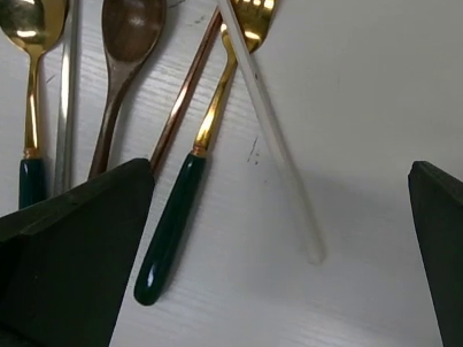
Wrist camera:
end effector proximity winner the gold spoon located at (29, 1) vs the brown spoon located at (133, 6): brown spoon
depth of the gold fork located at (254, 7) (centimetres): 23
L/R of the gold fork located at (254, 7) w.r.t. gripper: left
